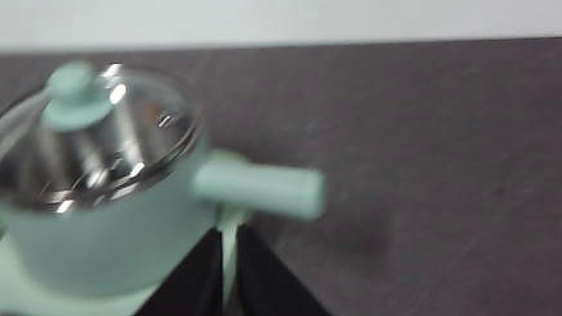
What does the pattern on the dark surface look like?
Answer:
It has a faint, mottled pattern with slightly lighter and darker patches.
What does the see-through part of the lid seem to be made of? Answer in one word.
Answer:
Glass
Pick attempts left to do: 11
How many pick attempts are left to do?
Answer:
There are 11 pick attempts left to do.
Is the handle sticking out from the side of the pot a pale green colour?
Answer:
Yes, it is pale green.
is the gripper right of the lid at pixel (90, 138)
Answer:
Yes
